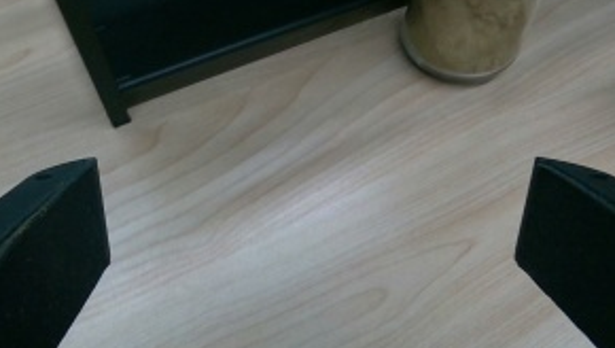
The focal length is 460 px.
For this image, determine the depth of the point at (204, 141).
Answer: Around 216 millimetres.
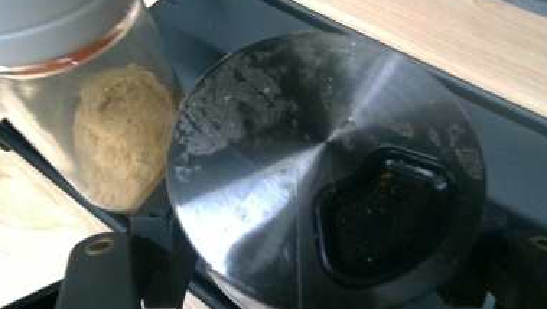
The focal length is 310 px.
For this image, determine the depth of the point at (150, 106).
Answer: Around 112 millimetres.
